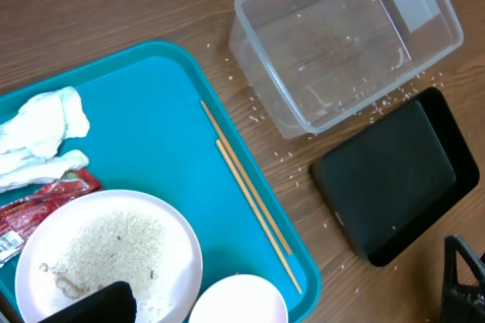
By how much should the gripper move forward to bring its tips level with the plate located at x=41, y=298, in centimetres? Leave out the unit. 18.5
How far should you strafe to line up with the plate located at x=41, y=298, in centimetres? left: 26.2
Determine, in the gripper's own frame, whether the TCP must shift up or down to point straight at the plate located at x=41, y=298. down
